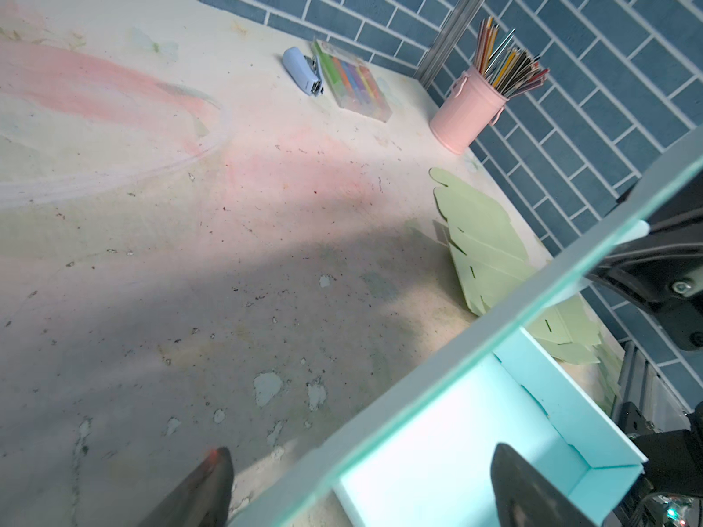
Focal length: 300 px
[request] Which of these is closer to the viewer: the spot at pixel (150,298) or the spot at pixel (277,182)?
[reply] the spot at pixel (150,298)
[request] Is the spot at pixel (330,315) more in the foreground than the spot at pixel (639,256)?
[reply] no
[request] the camera and the spot at pixel (71,63) more than 10 centimetres apart?
[reply] yes
